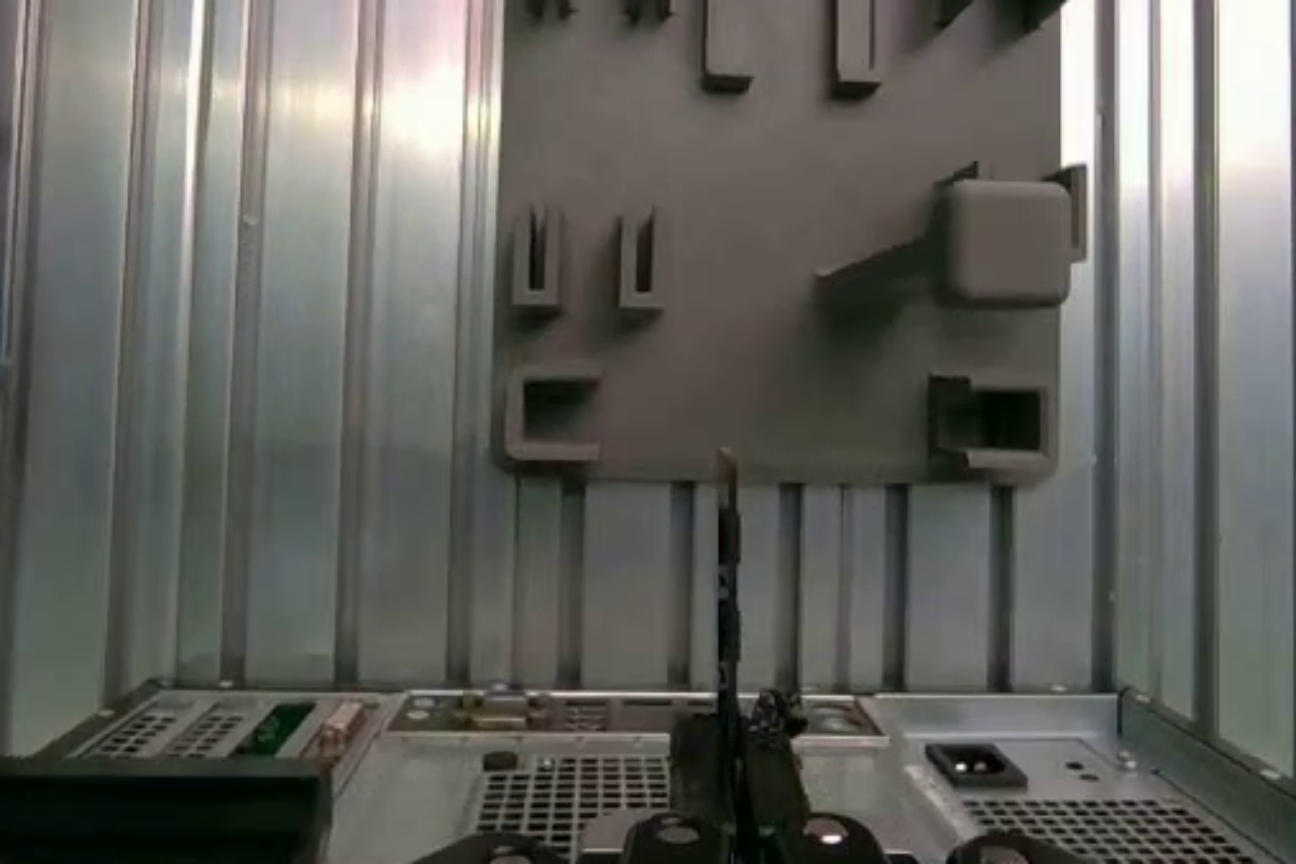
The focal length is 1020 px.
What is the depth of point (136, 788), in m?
0.221
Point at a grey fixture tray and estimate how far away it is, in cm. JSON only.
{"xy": [796, 216], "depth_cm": 36.8}
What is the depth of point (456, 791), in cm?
26.9
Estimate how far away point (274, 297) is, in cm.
36.2
